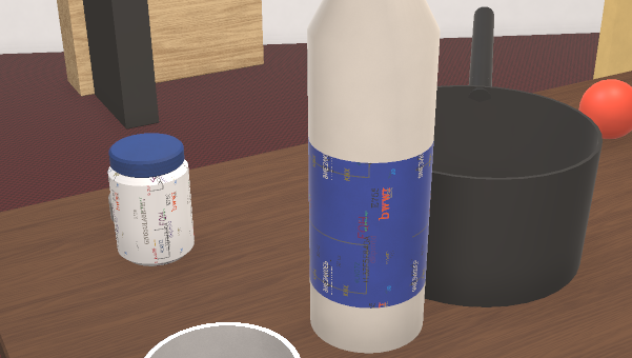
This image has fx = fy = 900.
Comparing how far the ball seen at (x=612, y=107) and the spot at (x=392, y=65) are from the camera, the nearer is the spot at (x=392, y=65).
Comparing how far the jar seen at (x=150, y=199) and the spot at (x=511, y=174) are from the camera, the nearer is the jar seen at (x=150, y=199).
Comparing how far the spot at (x=547, y=259) and the spot at (x=502, y=95) are from the camera, the nearer is the spot at (x=547, y=259).
Comparing how far the spot at (x=241, y=160) and the spot at (x=537, y=185) are from the camera, the nearer is the spot at (x=537, y=185).
